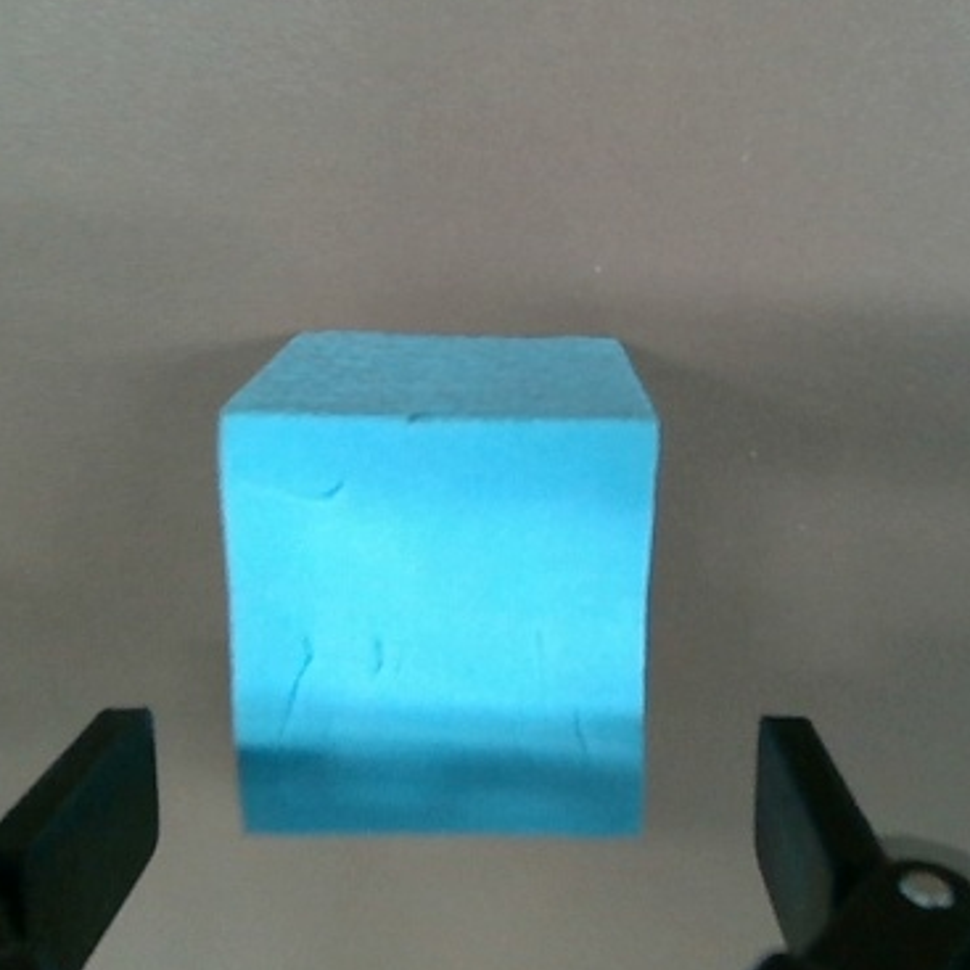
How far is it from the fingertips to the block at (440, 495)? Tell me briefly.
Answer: The Euclidean distance from the gripper fingertips to the block at (440, 495) is 5.2 centimetres.
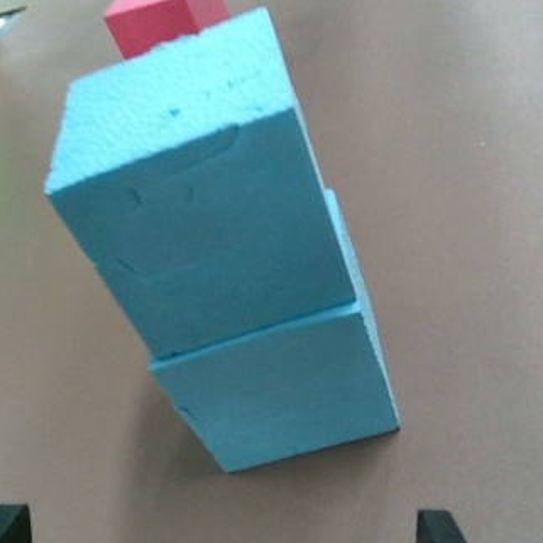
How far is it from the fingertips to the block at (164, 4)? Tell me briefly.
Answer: The Euclidean distance from the gripper fingertips to the block at (164, 4) is 34.5 centimetres.
